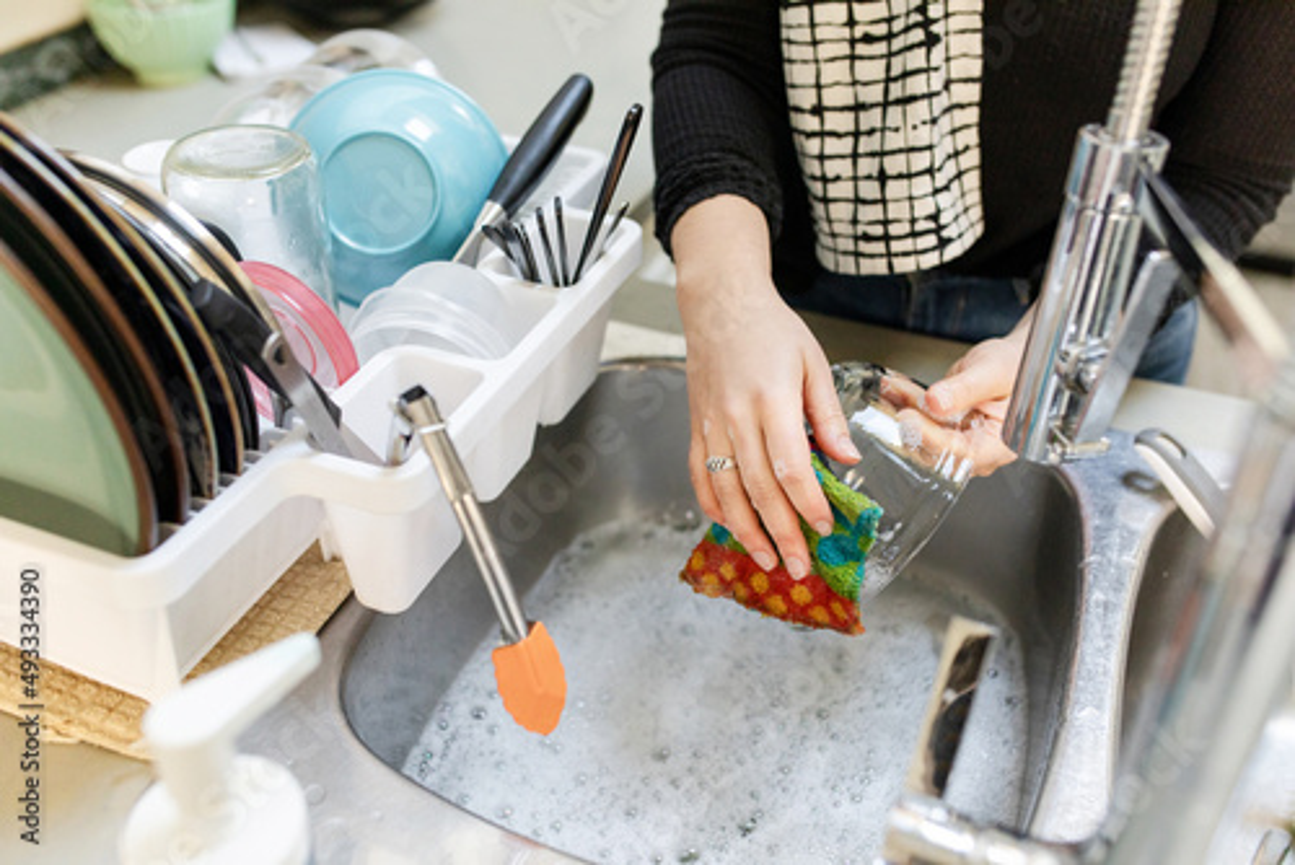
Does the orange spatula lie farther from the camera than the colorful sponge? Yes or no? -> no
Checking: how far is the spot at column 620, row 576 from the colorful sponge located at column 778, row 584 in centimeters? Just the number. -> 17.7
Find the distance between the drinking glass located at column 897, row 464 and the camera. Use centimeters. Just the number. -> 95.7
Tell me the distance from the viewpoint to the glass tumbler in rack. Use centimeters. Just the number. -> 93.2
